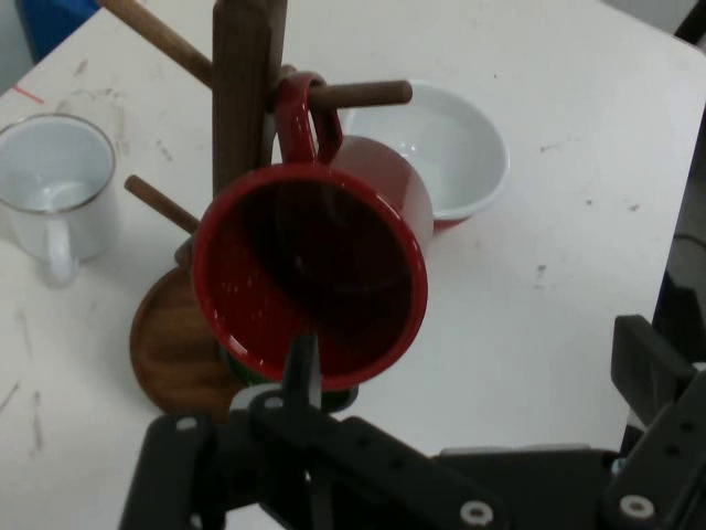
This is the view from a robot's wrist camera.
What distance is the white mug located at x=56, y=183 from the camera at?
53 centimeters.
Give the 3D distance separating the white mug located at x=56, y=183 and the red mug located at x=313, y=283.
28 centimeters.
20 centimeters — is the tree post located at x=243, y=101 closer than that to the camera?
Nope.
